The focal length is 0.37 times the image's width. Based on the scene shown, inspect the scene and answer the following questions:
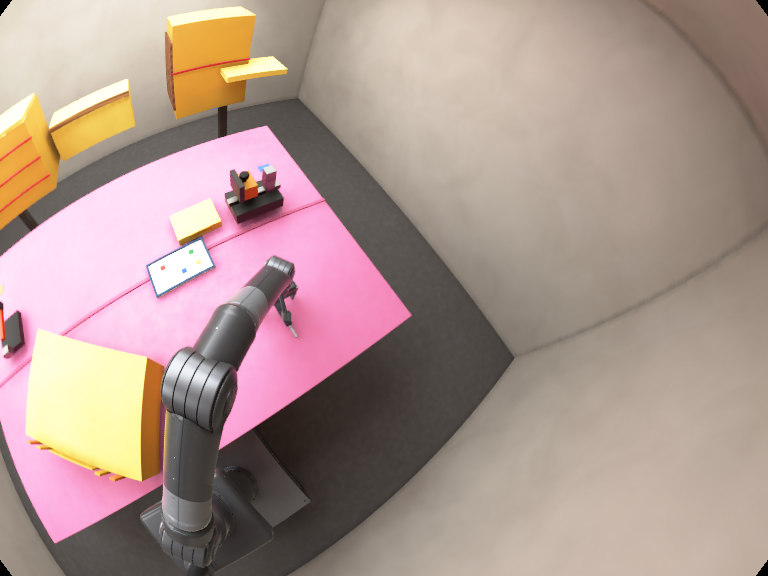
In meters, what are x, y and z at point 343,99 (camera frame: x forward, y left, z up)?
(2.197, 0.373, 1.736)

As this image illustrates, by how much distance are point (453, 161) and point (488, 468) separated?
186.3cm

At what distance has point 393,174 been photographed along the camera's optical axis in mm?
2248

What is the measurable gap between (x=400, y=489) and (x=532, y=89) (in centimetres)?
243.5

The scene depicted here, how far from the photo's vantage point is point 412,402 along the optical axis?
5.572 feet

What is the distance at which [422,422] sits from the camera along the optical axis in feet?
5.451

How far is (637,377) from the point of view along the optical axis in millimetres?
819

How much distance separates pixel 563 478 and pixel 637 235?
1265 millimetres

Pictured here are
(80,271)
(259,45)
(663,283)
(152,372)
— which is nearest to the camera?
(152,372)

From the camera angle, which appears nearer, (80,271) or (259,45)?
(80,271)

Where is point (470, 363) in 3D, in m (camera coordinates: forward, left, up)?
(1.983, -0.640, -0.559)

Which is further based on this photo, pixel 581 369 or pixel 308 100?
pixel 308 100

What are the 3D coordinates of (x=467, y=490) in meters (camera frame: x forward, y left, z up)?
(1.041, -0.386, -0.937)

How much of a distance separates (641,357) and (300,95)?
368.6cm

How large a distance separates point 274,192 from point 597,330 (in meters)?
1.944

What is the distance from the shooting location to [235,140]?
1128mm

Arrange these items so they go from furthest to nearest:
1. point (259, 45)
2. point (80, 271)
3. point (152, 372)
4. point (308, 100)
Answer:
point (308, 100)
point (259, 45)
point (80, 271)
point (152, 372)

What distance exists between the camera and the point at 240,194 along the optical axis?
83.4cm

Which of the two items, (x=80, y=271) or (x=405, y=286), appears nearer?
(x=80, y=271)

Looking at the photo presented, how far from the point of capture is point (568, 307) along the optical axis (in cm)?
161.4

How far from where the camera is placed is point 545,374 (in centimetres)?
153.2

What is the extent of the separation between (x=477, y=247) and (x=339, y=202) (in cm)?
112.2

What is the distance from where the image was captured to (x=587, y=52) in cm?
79.9
